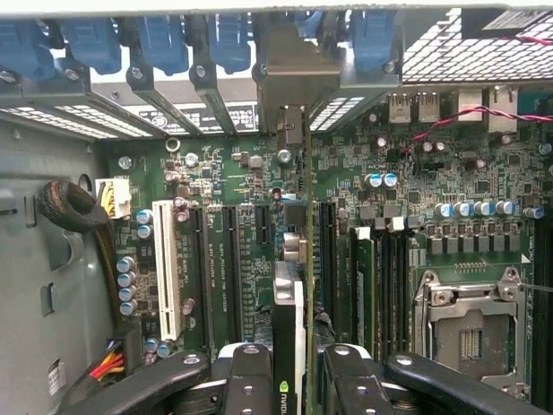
Query: Please verify whether the lens is less than 5.4 inches from point [482, 330]. (yes/no)
Result: no
Query: What's nearer the camera in this picture, point [164, 122] or point [179, 67]?
Result: point [179, 67]
Query: Please compute the straight-line distance between point [427, 57] and point [179, 67].
Result: 4.2 inches
Query: Give me the depth of point [419, 223].
Result: 9.1 inches
Query: how far between point [298, 179] and point [337, 75]
Result: 4.4 inches
Query: What distance separates point [427, 57] from the camera?
Result: 6.0 inches
Query: what depth is point [337, 75] at
Result: 4.6 inches
